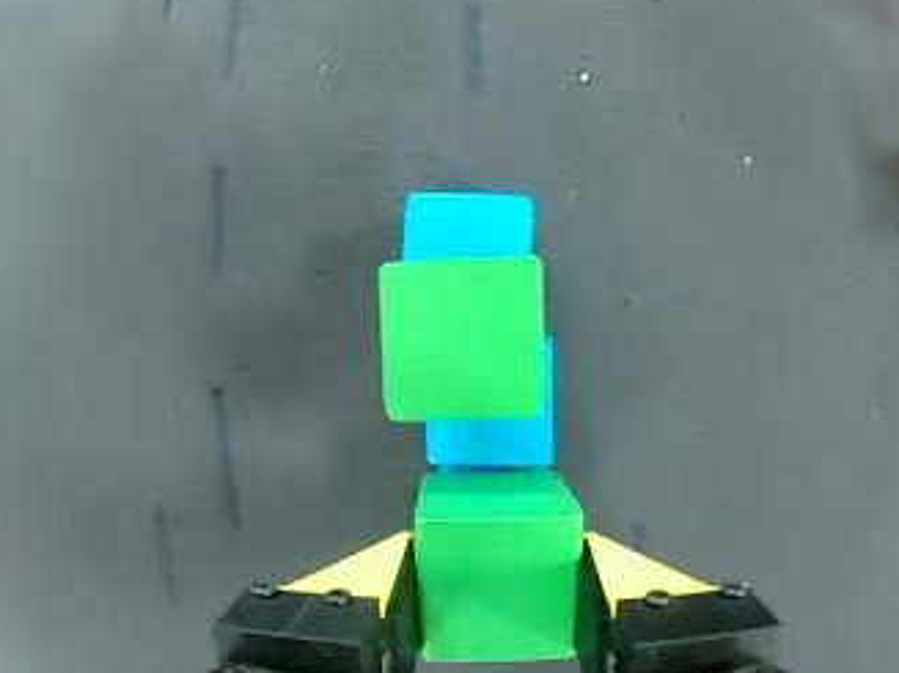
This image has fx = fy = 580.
<question>What's the distance from my viewpoint to the green cube at pixel column 460, row 322? Report lengths in mm. Digits only.</question>
<answer>104</answer>
<question>need width of the green cube at pixel column 460, row 322
Report lengths in mm. Digits only.</question>
<answer>29</answer>
